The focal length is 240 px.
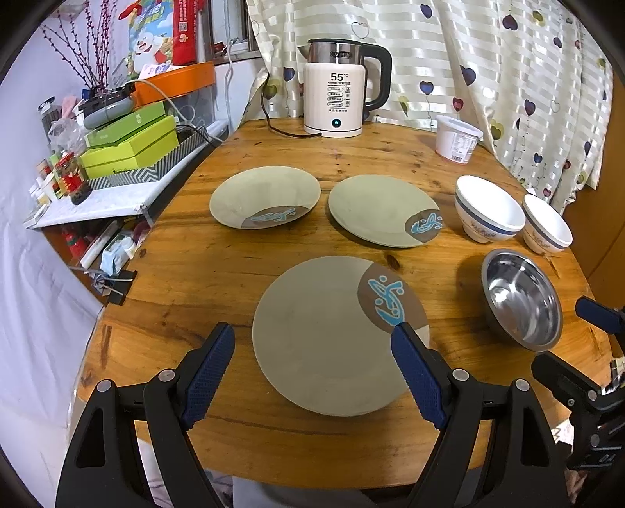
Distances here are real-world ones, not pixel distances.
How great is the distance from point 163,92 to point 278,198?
18.93 inches

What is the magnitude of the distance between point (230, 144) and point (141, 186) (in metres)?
0.222

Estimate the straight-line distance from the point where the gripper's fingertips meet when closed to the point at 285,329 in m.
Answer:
0.072

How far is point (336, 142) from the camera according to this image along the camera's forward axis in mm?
470

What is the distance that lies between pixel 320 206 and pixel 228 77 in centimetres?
62.2

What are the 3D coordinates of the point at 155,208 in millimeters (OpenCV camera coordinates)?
(-316, -110, 406)

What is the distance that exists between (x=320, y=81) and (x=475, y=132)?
350mm

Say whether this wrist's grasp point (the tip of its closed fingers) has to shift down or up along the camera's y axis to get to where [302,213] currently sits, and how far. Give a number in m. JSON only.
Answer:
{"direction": "up", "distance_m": 0.090}

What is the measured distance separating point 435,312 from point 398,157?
1.132 feet

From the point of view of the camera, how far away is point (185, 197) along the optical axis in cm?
34.3

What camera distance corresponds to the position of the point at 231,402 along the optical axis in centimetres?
16.1

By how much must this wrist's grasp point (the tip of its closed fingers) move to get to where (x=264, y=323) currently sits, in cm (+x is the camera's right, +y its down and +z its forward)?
(-3.9, 1.7, 6.4)

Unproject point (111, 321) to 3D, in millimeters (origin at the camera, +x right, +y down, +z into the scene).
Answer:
(-229, 68, 200)

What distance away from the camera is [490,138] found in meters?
0.500

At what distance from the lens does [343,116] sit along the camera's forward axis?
45.4 centimetres

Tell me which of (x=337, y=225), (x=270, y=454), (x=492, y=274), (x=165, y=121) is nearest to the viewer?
(x=270, y=454)

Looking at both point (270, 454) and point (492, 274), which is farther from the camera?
point (492, 274)

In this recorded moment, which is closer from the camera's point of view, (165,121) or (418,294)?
(418,294)

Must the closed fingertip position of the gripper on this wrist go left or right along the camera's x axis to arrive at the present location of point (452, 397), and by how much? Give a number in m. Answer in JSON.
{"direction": "right", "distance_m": 0.048}

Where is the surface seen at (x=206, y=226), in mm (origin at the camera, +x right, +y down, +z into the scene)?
(-138, -48, 295)

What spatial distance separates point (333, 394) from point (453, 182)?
0.415 m

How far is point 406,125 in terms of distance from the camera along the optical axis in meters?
0.601

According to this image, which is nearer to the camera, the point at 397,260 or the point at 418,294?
the point at 418,294

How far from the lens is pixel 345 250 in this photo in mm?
263

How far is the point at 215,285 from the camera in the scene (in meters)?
0.234

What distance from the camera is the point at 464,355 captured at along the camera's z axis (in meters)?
0.179

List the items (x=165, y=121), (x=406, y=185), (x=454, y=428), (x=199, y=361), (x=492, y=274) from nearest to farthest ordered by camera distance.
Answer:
(x=454, y=428) < (x=199, y=361) < (x=492, y=274) < (x=406, y=185) < (x=165, y=121)
